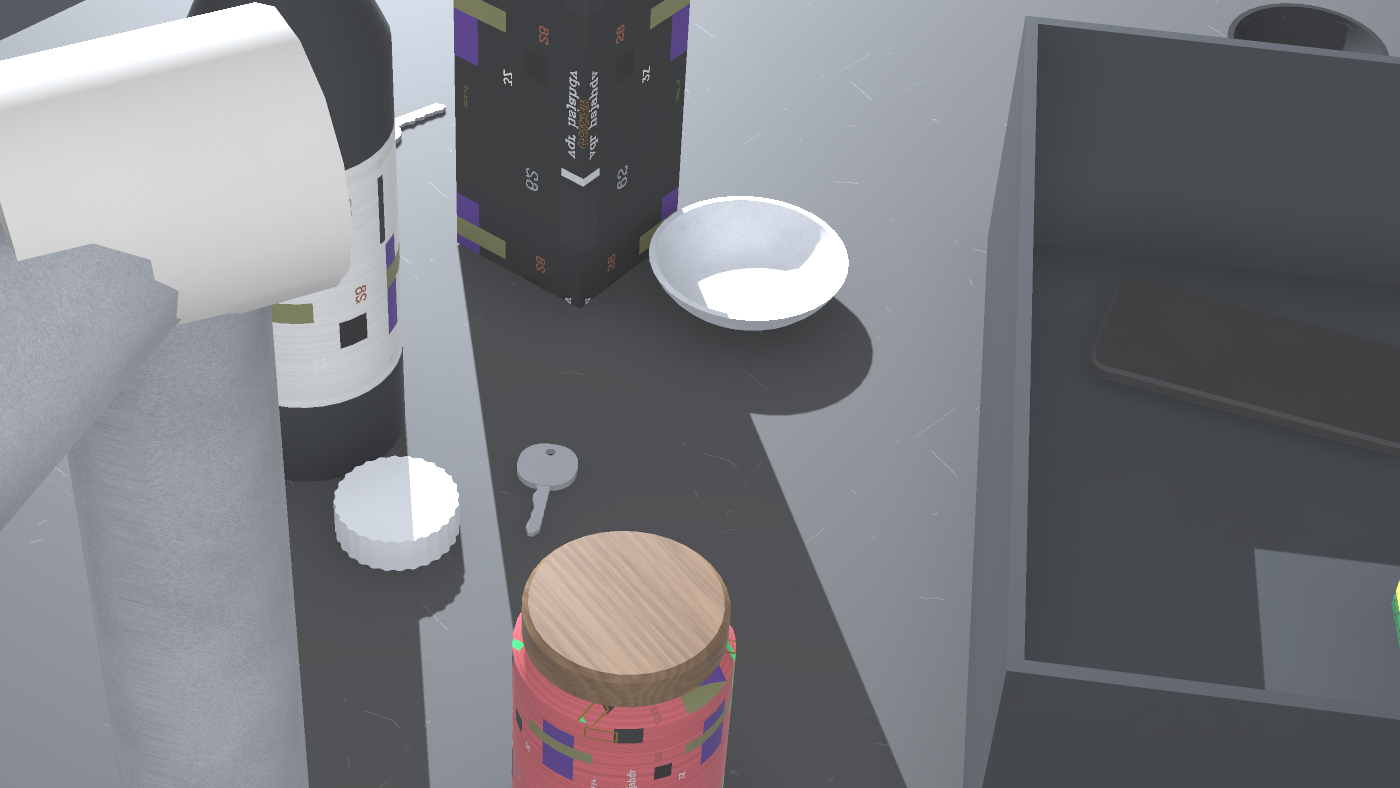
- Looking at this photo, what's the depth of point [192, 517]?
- 521 mm
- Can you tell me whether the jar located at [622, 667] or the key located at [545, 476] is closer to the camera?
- the jar
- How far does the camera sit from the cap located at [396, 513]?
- 927 mm
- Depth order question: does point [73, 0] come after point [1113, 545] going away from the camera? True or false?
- true
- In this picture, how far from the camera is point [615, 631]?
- 751 mm
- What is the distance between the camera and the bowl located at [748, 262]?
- 1075 mm
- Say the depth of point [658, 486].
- 969 mm
